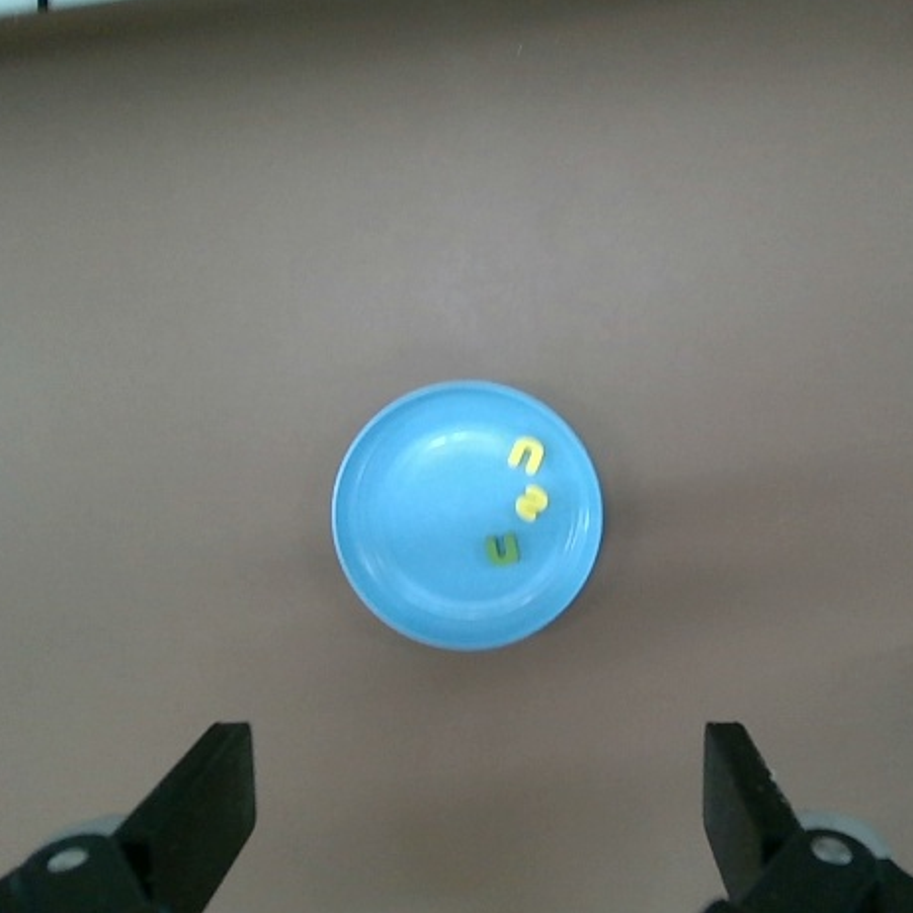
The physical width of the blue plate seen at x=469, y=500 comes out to 20 cm.
